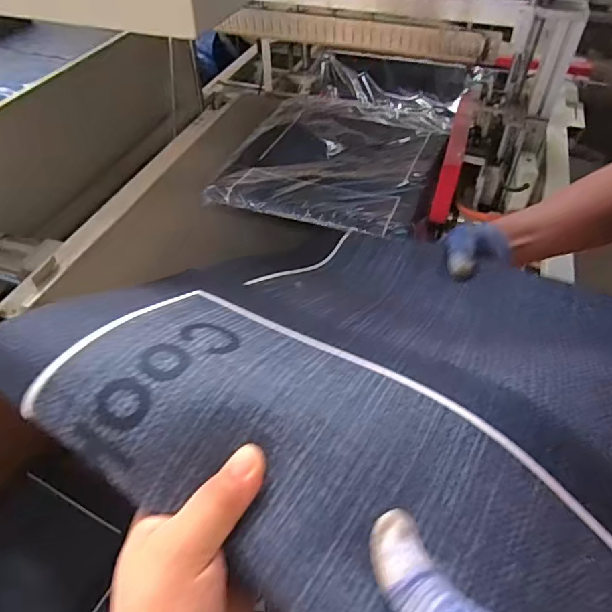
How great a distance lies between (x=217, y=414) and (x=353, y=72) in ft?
4.590

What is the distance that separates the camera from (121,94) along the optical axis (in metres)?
1.397

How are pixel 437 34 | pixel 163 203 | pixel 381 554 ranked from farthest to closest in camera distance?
pixel 437 34 > pixel 163 203 > pixel 381 554

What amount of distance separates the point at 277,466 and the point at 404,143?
1107mm

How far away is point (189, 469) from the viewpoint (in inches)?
9.91

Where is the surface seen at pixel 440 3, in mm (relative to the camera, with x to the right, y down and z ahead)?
(315, -710, 1145)

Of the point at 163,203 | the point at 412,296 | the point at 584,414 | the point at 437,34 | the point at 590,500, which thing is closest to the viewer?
the point at 590,500

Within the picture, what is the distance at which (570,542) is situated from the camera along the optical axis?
27.5cm

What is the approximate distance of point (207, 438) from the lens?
10.12 inches

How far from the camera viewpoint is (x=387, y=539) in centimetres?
23.0

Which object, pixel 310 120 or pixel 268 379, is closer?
pixel 268 379

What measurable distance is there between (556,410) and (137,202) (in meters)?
0.935

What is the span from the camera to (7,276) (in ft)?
3.304

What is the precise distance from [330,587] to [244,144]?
1113mm

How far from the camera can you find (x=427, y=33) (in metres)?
1.193

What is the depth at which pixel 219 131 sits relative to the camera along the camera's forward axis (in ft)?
3.935

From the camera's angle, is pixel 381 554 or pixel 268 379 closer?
pixel 381 554

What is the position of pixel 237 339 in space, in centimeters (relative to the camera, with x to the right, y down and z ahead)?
(-4.4, 2.1, 30.9)

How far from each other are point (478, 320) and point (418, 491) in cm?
22.8

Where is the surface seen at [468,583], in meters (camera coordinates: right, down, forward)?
(0.079, 0.135, 0.237)

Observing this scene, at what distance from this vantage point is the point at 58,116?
4.323 feet

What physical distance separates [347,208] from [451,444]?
2.565 ft

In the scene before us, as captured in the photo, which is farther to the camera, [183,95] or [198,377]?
[183,95]
